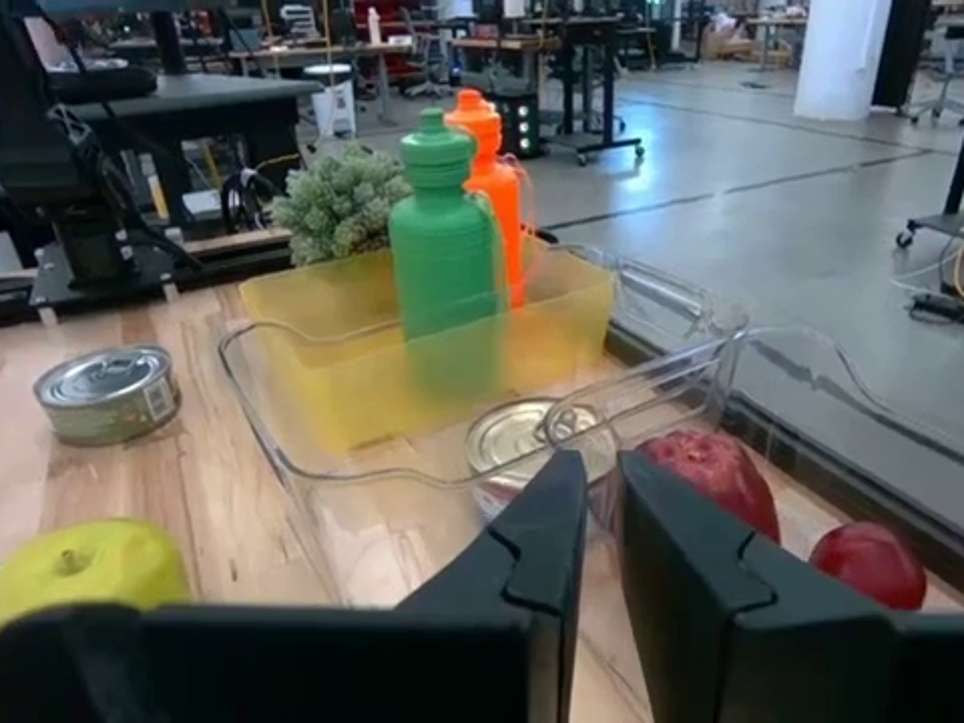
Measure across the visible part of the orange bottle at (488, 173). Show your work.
Real size: about 15.5 cm
Endpoints: (463, 90), (522, 280)
Size in the image = sqrt((522 - 463)^2 + (280 - 90)^2) = 199 px
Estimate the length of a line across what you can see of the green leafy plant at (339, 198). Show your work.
Real size: about 8.7 cm
Endpoints: (322, 159), (362, 251)
Size in the image = sqrt((362 - 322)^2 + (251 - 159)^2) = 100 px
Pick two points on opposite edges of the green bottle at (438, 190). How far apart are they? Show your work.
Real size: about 14.3 cm
Endpoints: (429, 109), (455, 326)
Size in the image = sqrt((455 - 429)^2 + (326 - 109)^2) = 219 px
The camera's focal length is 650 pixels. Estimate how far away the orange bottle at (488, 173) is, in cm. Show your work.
Distance from the camera = focal length * real size / size in the image = 650 * 15.5 / 199 = 50.6 cm
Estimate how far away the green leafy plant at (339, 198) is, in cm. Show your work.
Distance from the camera = focal length * real size / size in the image = 650 * 8.7 / 100 = 56.5 cm
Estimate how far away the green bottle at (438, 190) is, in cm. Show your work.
Distance from the camera = focal length * real size / size in the image = 650 * 14.3 / 219 = 42.4 cm
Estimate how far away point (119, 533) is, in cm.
27.9
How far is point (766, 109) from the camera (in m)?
6.38
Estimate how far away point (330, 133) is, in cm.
545.5
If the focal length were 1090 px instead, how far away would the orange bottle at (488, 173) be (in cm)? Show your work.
Distance from the camera = focal length * real size / size in the image = 1090 * 15.5 / 199 = 84.9 cm
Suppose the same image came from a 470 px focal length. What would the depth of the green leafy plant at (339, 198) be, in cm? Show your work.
Distance from the camera = focal length * real size / size in the image = 470 * 8.7 / 100 = 40.9 cm
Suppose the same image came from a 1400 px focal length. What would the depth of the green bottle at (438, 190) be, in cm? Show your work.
Distance from the camera = focal length * real size / size in the image = 1400 * 14.3 / 219 = 91.4 cm
